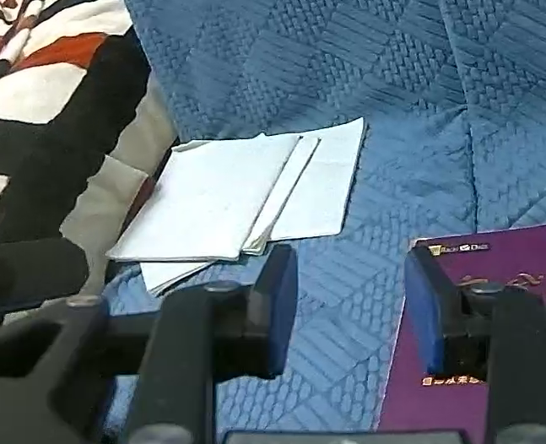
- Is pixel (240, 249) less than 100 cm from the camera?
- Yes.
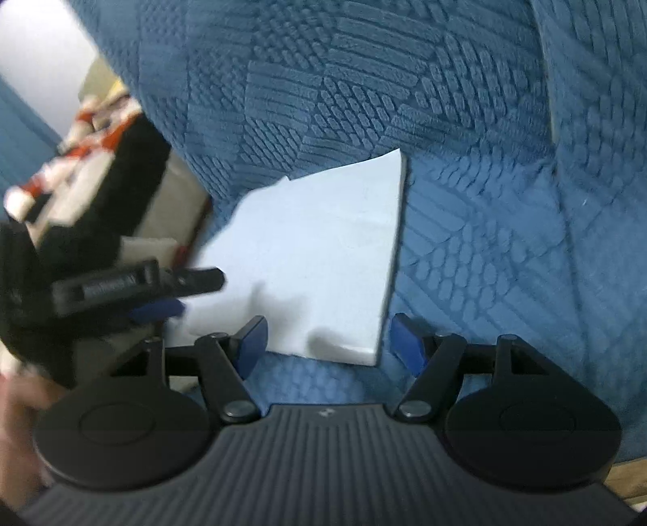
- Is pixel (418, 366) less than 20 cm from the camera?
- Yes.
